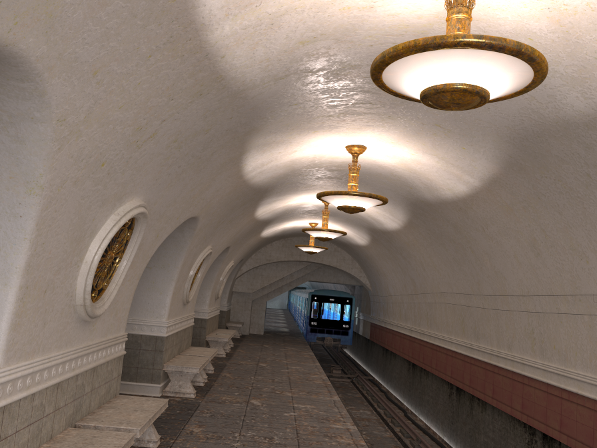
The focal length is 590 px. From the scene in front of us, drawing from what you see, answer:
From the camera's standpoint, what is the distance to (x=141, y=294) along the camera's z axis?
32.3ft

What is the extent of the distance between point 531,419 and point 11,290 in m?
7.38

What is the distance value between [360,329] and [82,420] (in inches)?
828

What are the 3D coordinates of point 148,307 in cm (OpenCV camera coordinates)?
(-250, 140, 983)

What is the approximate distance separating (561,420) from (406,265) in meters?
7.82

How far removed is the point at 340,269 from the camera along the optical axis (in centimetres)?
2260

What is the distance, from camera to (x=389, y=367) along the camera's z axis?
19.4m

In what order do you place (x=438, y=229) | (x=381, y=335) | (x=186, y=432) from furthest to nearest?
(x=381, y=335), (x=438, y=229), (x=186, y=432)

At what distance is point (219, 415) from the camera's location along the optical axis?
8714 mm

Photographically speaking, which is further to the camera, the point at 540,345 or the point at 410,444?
the point at 410,444

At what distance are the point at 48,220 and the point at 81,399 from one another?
2.43 m

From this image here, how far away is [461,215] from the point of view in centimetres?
945

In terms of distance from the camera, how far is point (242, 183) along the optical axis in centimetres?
891

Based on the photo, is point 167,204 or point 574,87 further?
point 167,204

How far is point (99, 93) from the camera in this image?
3.50 metres

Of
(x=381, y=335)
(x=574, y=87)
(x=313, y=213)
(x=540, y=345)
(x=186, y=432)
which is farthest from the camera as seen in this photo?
(x=381, y=335)

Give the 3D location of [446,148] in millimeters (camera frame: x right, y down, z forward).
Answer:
(1850, -948, 7434)

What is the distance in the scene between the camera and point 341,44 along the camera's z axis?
15.8 ft

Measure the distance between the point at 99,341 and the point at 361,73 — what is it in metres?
3.74

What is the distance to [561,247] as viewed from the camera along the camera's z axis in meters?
7.15

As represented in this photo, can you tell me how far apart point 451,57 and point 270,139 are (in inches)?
166

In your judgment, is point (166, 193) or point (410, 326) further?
point (410, 326)

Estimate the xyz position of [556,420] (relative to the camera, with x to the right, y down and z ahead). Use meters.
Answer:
(3.38, 2.57, 7.78)
